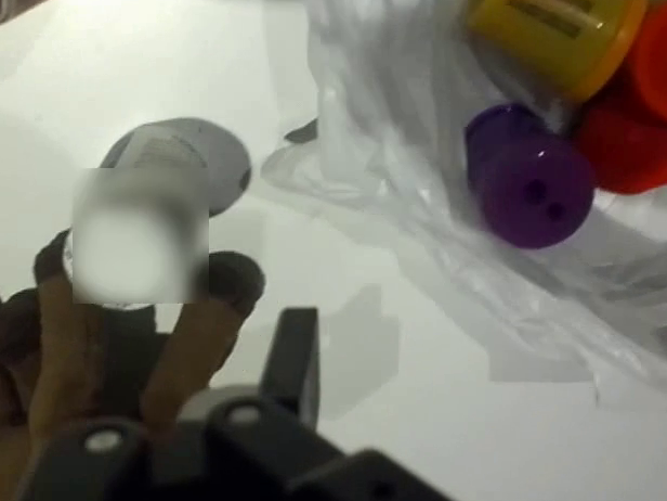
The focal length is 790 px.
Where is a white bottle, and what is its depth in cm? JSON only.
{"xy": [138, 234], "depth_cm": 27.2}
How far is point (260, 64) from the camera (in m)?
0.336
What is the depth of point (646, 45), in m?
0.292
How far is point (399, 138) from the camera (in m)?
0.286
